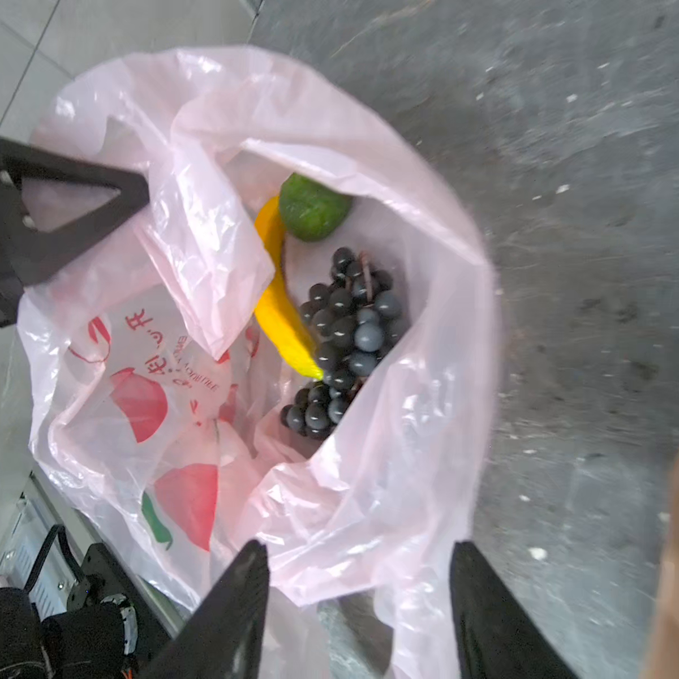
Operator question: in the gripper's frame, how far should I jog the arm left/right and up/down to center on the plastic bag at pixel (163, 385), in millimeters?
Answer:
left 129 millimeters, down 53 millimeters
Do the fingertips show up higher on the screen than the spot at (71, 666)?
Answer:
yes
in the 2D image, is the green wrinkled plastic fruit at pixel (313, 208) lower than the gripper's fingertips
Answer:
no
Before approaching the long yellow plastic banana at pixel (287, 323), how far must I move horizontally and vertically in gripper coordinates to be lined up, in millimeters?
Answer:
left 58 millimeters, down 46 millimeters
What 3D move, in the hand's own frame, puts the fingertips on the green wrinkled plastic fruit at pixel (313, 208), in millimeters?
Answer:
left 38 millimeters, up 33 millimeters, forward 287 millimeters
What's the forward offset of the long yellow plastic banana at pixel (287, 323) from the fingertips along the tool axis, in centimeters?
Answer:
about 23.1 centimeters
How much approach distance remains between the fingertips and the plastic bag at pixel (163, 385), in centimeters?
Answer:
about 15.4 centimeters
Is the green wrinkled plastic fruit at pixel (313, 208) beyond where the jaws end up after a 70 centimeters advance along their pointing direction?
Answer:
no
